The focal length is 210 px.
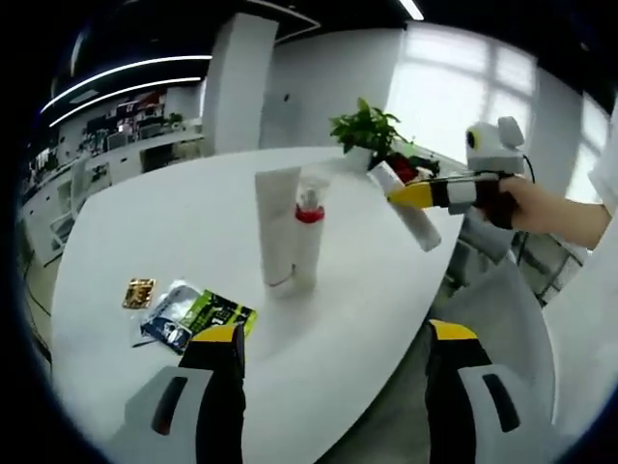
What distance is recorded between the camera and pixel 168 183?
580mm

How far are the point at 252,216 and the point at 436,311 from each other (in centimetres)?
44.9

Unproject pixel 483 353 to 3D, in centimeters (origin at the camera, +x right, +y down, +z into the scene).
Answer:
(7.2, 5.4, 6.3)

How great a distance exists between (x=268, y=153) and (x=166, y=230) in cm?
86.9

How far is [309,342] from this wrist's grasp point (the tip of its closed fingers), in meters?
0.15

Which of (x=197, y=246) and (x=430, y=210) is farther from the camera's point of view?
(x=430, y=210)

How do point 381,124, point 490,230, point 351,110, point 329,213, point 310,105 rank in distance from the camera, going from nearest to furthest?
point 329,213 → point 381,124 → point 490,230 → point 351,110 → point 310,105

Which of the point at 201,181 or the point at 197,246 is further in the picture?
the point at 201,181

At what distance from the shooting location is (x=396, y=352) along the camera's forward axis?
0.24m

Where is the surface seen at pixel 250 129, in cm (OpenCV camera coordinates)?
(-112.0, -155.4, 246.1)

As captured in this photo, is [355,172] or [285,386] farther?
[355,172]

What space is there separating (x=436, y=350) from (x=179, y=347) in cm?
27.7

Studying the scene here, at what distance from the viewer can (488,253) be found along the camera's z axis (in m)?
1.17

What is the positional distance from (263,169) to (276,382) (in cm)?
79.4

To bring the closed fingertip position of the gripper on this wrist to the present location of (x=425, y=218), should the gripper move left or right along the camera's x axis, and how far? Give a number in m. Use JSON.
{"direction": "right", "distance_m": 0.116}

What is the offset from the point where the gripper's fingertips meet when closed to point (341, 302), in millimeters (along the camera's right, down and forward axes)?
(21, 49, 184)

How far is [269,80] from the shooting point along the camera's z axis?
261.6cm

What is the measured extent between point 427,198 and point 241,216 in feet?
1.37

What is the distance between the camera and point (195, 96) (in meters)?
3.44

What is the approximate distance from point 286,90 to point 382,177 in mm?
3337

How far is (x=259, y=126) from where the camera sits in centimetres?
253.9

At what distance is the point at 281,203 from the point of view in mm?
217

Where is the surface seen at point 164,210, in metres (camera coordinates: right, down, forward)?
(-0.457, -0.078, 0.428)

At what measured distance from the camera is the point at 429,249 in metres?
0.23

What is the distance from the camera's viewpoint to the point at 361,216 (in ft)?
1.87

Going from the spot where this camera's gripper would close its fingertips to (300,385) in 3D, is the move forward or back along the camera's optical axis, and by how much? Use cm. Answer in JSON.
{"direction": "forward", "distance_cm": 6.5}

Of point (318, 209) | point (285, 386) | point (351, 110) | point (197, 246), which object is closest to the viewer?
point (285, 386)
